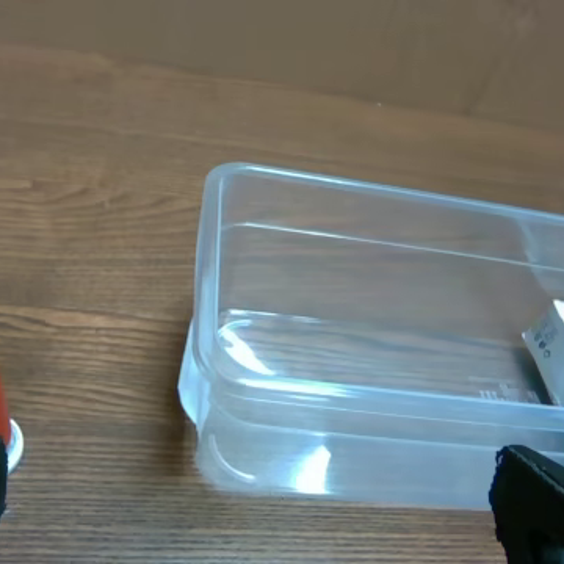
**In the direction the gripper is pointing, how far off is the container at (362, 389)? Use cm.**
7.0 centimetres.

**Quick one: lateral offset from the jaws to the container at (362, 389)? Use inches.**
Right: 1.6 inches.

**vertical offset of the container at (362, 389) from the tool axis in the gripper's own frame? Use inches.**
Down: 1.4 inches.

